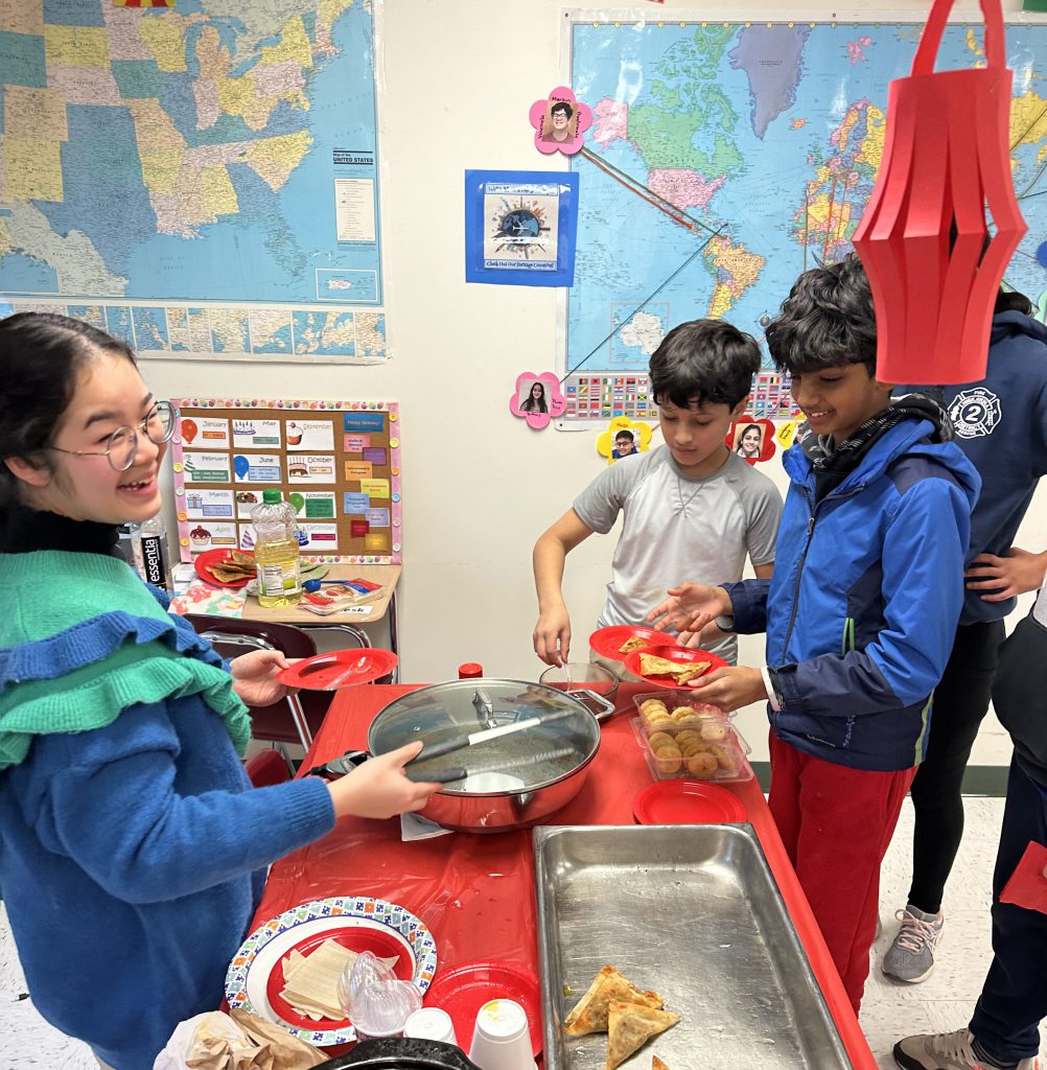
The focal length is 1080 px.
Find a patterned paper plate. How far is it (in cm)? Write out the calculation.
Pixel: (307, 936)
Edges: (226, 990), (424, 926)
Span in pixels = sqrt((424 - 226)^2 + (990 - 926)^2) = 208 px
Real span: about 24.3 cm
Depth = focal length * real span / span in pixels = 1080 * 24.3 / 208 = 126.2 cm
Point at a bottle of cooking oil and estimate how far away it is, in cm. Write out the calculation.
Pixel: (276, 551)
Edges: (272, 489), (280, 605)
Span in pixels = sqrt((280 - 272)^2 + (605 - 489)^2) = 116 px
Real span: about 26.5 cm
Depth = focal length * real span / span in pixels = 1080 * 26.5 / 116 = 246.7 cm
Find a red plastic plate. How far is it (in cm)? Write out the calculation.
Pixel: (353, 944)
Edges: (270, 1003), (396, 938)
Span in pixels = sqrt((396 - 270)^2 + (1003 - 938)^2) = 142 px
Real span: about 16.5 cm
Depth = focal length * real span / span in pixels = 1080 * 16.5 / 142 = 125.5 cm
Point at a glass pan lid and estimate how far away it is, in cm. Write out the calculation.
Pixel: (490, 711)
Edges: (372, 723), (597, 739)
Span in pixels = sqrt((597 - 372)^2 + (739 - 723)^2) = 226 px
Real span: about 31.6 cm
Depth = focal length * real span / span in pixels = 1080 * 31.6 / 226 = 151.0 cm
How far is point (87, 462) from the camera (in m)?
1.129
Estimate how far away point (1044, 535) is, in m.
2.721
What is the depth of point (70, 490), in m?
1.137
